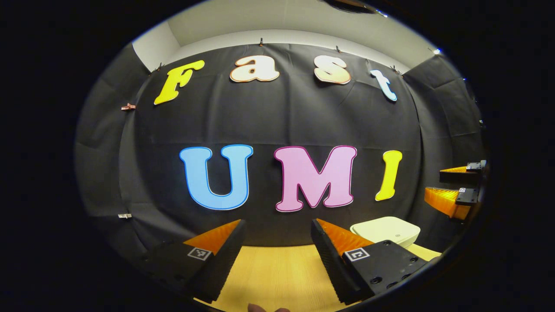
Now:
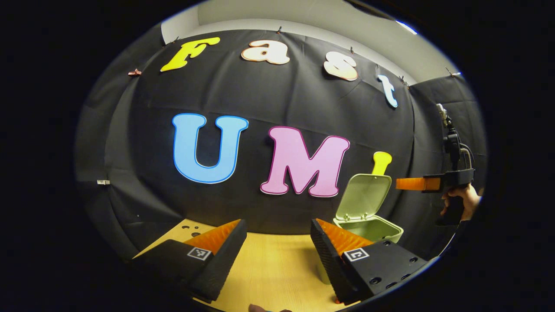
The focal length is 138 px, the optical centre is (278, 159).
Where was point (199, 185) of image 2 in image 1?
[218, 212]
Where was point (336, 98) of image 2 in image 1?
[335, 106]
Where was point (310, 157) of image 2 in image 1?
[319, 171]
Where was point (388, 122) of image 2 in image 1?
[391, 118]
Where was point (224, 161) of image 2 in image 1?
[237, 188]
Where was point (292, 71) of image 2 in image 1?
[285, 85]
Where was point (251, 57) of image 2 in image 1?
[240, 78]
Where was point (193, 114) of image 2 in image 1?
[198, 147]
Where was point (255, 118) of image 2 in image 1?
[258, 142]
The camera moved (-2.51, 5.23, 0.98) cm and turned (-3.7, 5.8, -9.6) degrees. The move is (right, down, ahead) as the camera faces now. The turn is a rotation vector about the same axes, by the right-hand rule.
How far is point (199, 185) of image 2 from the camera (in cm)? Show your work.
In image 1: (218, 212)
Lens distortion: too large to triangulate
Depth ≈ 50.0 cm
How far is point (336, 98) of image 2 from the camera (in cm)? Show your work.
In image 1: (335, 106)
Lens distortion: too large to triangulate
Depth ≈ 52.9 cm
